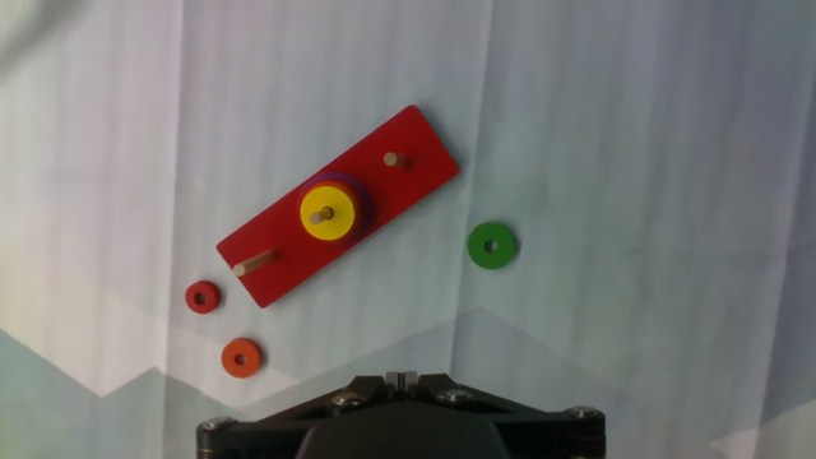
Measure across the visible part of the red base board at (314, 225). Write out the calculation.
True size ~ 17.6 cm
Edge pixels: (240, 279), (436, 137)
Size in the image = sqrt((436 - 240)**2 + (279 - 137)**2) = 242 px
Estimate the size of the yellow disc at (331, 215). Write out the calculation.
True size ~ 3.7 cm
Edge pixels: (308, 192), (347, 232)
Size in the image = sqrt((347 - 308)**2 + (232 - 192)**2) = 56 px
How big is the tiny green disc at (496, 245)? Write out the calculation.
True size ~ 3.4 cm
Edge pixels: (468, 245), (515, 245)
Size in the image = 515 - 468 = 47 px
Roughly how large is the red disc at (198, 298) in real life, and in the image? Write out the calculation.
True size ~ 2.6 cm
Edge pixels: (187, 304), (218, 289)
Size in the image = sqrt((218 - 187)**2 + (304 - 289)**2) = 34 px
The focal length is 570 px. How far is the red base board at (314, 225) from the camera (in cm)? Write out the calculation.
Depth = focal length * true size / size in the image = 570 * 17.6 / 242 = 41.5 cm
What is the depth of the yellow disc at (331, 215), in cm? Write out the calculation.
Depth = focal length * true size / size in the image = 570 * 3.7 / 56 = 37.7 cm
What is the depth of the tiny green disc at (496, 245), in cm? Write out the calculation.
Depth = focal length * true size / size in the image = 570 * 3.4 / 47 = 41.2 cm
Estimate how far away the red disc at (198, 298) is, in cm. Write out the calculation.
Depth = focal length * true size / size in the image = 570 * 2.6 / 34 = 43.6 cm
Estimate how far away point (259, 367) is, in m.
0.440
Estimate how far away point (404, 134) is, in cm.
40.1
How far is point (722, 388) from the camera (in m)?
0.418
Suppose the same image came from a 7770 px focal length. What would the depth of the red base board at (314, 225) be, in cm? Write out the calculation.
Depth = focal length * true size / size in the image = 7770 * 17.6 / 242 = 565.1 cm
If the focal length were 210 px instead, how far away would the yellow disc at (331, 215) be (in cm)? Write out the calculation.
Depth = focal length * true size / size in the image = 210 * 3.7 / 56 = 13.9 cm
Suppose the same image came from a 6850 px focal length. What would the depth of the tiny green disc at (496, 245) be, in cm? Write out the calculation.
Depth = focal length * true size / size in the image = 6850 * 3.4 / 47 = 495.5 cm
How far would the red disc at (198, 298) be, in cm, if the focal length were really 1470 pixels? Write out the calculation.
Depth = focal length * true size / size in the image = 1470 * 2.6 / 34 = 112.4 cm
